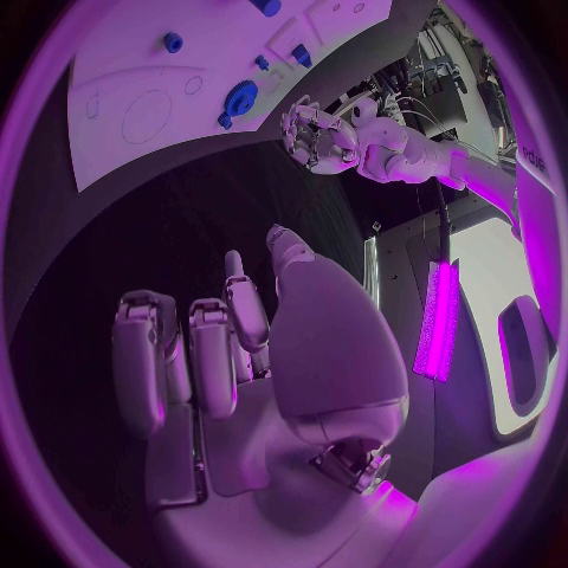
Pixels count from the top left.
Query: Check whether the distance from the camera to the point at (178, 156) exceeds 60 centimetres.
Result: no
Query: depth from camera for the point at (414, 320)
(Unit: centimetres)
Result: around 135 centimetres
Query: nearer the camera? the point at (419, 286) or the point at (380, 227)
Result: the point at (419, 286)
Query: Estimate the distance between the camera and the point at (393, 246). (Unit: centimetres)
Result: around 212 centimetres
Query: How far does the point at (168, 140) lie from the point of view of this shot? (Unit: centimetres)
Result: around 17 centimetres
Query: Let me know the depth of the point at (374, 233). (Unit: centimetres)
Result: around 257 centimetres
